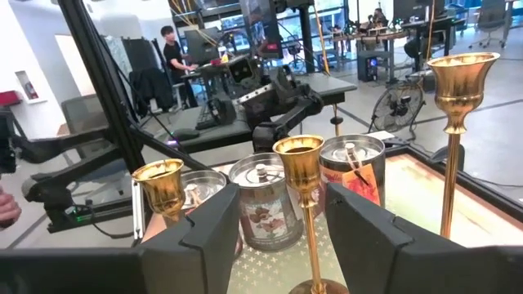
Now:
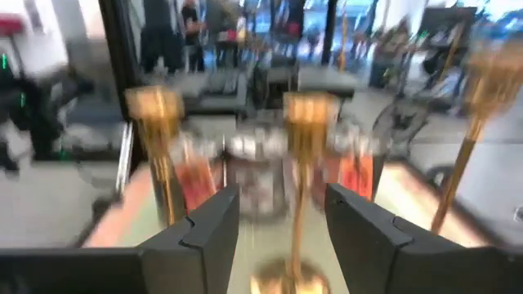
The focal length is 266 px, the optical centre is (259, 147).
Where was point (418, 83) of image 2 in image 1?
[406, 65]
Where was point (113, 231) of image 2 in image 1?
hidden
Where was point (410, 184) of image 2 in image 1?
[419, 171]
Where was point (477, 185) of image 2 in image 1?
[491, 153]
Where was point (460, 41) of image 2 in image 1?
[435, 17]
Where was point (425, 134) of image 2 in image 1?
[425, 113]
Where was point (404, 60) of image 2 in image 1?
[387, 46]
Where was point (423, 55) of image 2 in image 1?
[404, 37]
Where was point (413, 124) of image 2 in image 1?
[411, 107]
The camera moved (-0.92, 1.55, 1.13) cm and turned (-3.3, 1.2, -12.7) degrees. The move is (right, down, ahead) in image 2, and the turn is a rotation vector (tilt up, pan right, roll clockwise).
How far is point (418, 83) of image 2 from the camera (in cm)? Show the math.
Match in image 1: (406, 65)
Lens distortion: small
Corrected for the turn = (406, 65) rotated by (3.3, -1.2, 12.7) degrees = (417, 83)
Shift in x = 417 - 418 = -1 px, too small to triangulate
Depth by eye ~ 436.4 cm
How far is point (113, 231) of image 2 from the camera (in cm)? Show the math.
Match in image 1: hidden, so can't triangulate
Depth by eye ~ 49.8 cm
